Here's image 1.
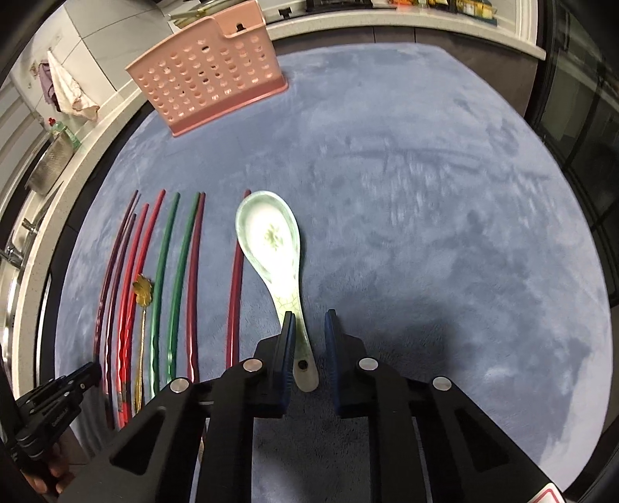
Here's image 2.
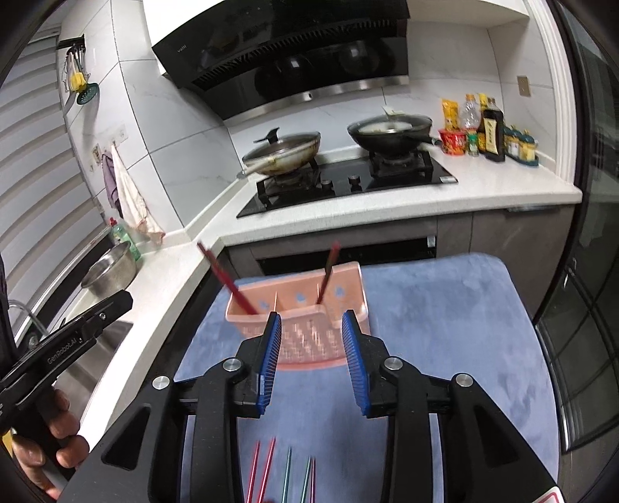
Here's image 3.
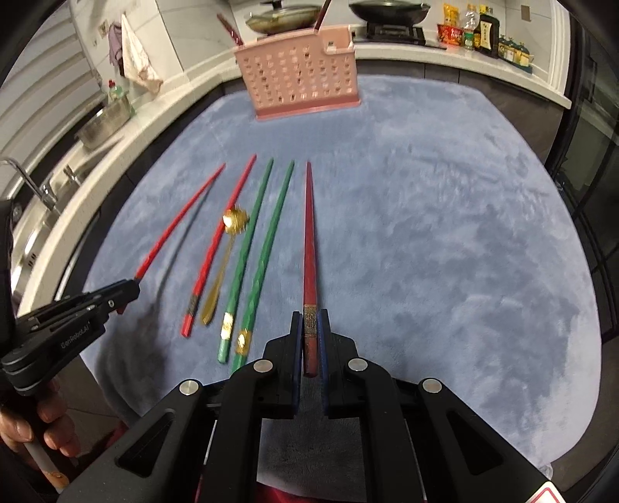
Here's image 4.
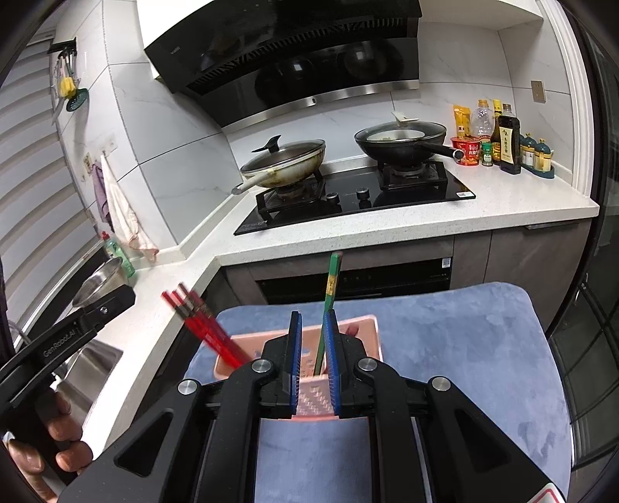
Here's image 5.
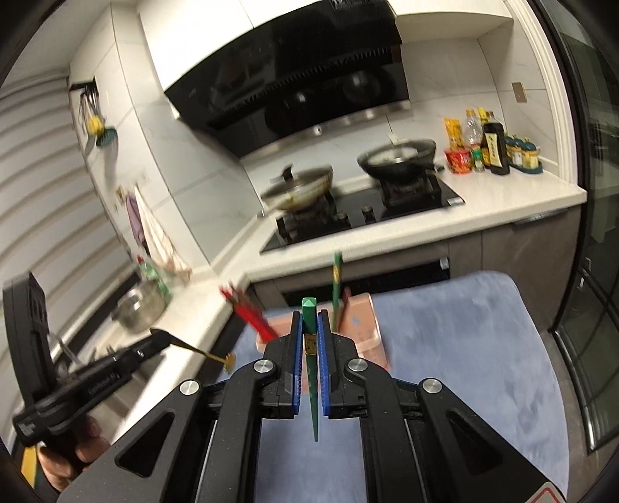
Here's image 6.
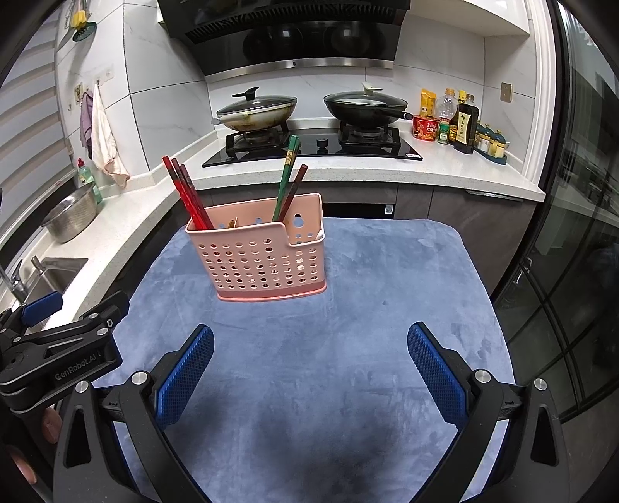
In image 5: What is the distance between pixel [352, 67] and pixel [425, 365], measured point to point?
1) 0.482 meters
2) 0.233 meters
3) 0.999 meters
3
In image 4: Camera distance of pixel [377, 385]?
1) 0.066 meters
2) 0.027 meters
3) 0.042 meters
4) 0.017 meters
1
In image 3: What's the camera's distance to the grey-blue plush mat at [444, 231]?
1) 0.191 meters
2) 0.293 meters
1
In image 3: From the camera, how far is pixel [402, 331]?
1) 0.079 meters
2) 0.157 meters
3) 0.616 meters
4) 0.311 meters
2
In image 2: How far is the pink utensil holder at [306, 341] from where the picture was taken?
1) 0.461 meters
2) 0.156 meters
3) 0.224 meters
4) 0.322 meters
4
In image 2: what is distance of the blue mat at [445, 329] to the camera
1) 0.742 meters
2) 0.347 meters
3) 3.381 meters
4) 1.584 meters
2
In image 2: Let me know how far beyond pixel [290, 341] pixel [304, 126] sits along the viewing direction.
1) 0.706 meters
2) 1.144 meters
1
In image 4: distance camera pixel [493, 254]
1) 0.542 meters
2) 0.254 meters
1
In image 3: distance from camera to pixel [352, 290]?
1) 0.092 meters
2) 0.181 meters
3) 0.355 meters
2
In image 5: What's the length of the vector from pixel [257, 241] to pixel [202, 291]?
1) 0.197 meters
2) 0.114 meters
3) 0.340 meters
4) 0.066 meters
3
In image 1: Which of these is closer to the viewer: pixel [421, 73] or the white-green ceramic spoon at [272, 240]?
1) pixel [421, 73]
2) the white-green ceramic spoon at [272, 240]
2
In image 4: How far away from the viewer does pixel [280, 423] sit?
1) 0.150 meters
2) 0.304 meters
2
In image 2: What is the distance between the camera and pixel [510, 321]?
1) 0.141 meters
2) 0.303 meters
2
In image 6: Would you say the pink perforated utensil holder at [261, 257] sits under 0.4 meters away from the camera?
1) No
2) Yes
2
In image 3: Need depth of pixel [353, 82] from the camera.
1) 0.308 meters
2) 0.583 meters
1
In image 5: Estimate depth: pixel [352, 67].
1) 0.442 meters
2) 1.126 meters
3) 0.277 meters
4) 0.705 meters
4
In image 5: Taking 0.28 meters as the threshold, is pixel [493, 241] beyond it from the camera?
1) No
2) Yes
2
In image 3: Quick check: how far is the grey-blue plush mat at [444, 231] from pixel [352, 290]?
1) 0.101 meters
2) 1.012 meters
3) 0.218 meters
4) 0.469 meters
1
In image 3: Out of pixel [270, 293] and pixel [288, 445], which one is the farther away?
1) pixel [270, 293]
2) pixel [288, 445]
1
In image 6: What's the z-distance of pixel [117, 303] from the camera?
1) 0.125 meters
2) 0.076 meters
1
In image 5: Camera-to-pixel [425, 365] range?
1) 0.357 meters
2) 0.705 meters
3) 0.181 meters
1
